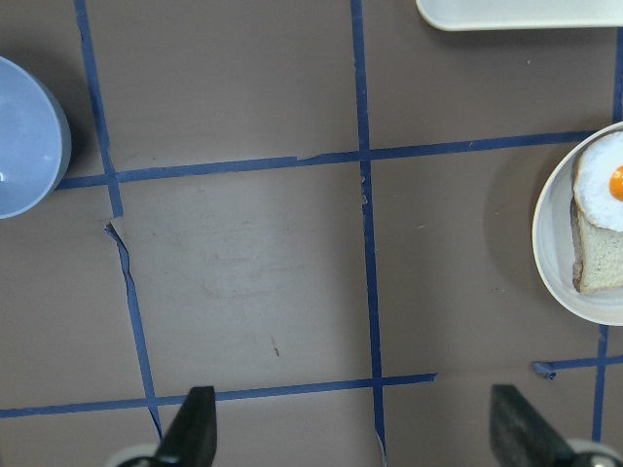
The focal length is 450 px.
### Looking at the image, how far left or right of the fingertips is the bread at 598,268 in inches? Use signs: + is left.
-10.3

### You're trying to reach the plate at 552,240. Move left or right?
right

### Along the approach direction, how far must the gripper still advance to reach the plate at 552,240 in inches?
10.9

